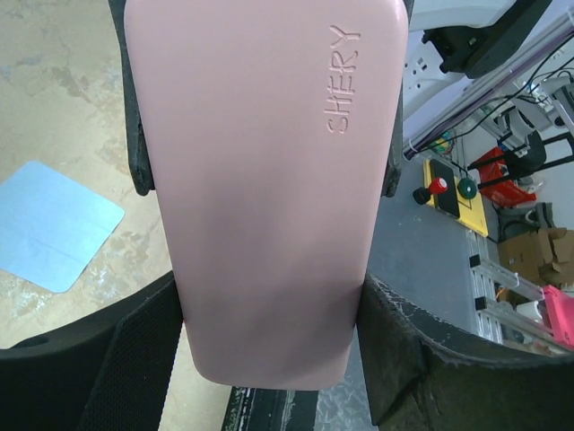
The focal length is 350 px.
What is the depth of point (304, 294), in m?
0.120
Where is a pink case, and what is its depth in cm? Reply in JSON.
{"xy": [267, 99], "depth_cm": 8.7}
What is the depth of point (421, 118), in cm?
88.0
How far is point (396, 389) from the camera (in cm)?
9.5
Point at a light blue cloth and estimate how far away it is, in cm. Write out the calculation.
Position in the image: (56, 224)
Edges: (20, 276), (72, 181)
Size in pixels = sqrt((72 - 20)^2 + (276 - 181)^2) = 108 px
True size ≈ 13.8 cm
Distance = focal length * true size / size in pixels = 350 * 13.8 / 108 = 44.7 cm
